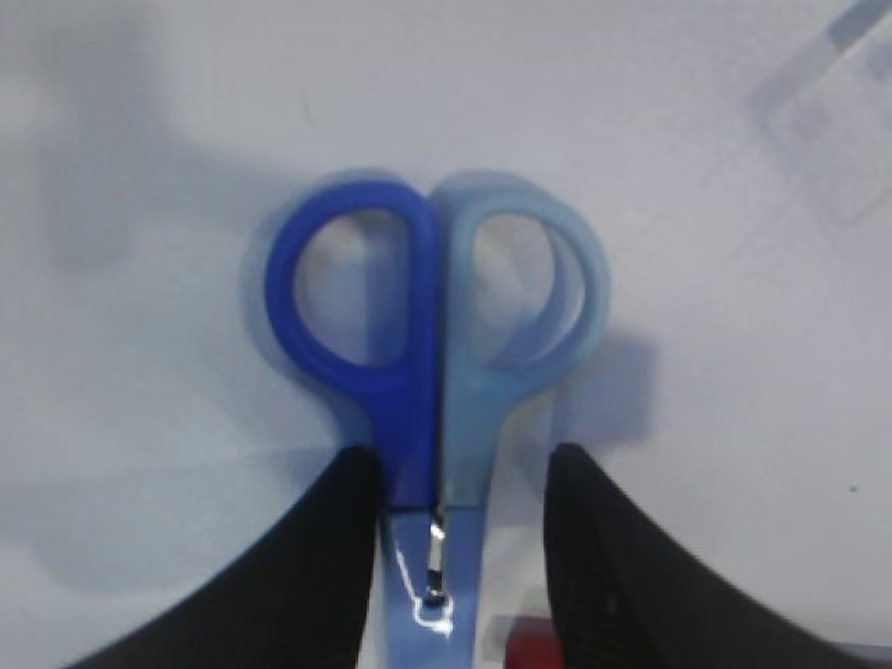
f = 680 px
Does the hand have to go higher or lower in its camera image to point at the blue scissors? Return JSON.
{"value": "up"}
